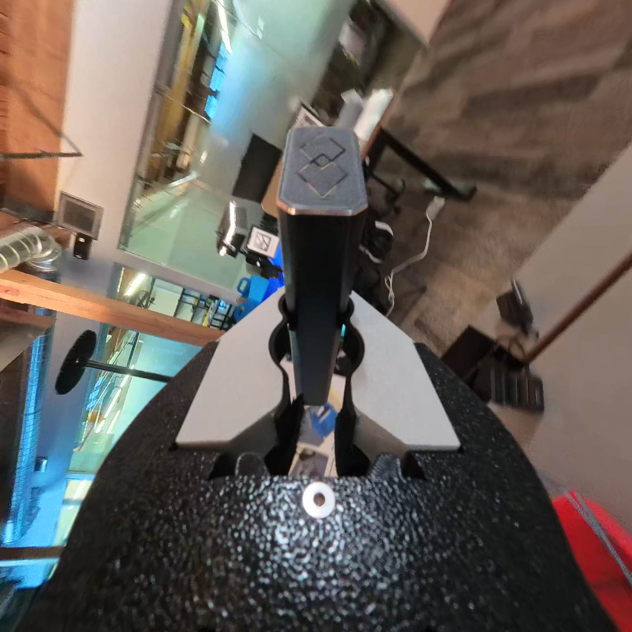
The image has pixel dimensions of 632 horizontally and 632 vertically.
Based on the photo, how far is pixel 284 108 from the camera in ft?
10.334

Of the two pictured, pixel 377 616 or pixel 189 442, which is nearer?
pixel 377 616

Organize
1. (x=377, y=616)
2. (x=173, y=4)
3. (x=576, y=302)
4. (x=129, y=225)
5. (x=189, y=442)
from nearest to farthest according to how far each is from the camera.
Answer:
(x=377, y=616), (x=189, y=442), (x=576, y=302), (x=173, y=4), (x=129, y=225)

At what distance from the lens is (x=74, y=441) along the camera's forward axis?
483.4 centimetres

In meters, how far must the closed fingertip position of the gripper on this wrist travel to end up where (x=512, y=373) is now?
0.633

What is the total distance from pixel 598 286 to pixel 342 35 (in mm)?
3905

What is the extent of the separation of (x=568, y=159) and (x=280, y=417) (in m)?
2.007

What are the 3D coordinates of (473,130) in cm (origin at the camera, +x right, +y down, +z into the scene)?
(118.5, -139.9, 200.0)

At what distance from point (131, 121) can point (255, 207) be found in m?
1.489

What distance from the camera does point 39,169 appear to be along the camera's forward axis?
2772 millimetres

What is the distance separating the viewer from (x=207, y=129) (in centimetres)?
313.2

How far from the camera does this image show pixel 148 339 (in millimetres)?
4291

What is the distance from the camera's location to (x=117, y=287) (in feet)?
12.480

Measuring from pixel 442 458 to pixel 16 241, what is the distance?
121.24 inches

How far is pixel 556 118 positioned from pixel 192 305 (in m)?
4.427

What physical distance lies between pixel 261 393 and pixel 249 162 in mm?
1408

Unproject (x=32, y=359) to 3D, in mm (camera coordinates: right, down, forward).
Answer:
(-3112, 475, 2909)

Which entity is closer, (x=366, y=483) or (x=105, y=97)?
(x=366, y=483)

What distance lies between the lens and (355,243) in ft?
0.244

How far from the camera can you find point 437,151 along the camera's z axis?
2.292m

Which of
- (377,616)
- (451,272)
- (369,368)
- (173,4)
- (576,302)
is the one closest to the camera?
(377,616)

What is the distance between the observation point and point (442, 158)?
2201 millimetres

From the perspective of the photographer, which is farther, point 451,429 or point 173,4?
point 173,4

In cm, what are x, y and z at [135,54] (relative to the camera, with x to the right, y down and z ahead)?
(-174.2, -252.4, 256.2)

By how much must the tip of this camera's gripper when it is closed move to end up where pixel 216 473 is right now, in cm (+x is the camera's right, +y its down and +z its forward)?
(-2.3, 5.1, -9.3)

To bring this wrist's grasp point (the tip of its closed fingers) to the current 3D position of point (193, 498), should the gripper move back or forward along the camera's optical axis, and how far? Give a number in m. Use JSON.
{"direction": "back", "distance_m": 0.102}

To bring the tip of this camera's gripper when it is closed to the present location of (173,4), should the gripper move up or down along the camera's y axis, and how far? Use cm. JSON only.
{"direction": "up", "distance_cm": 290.5}
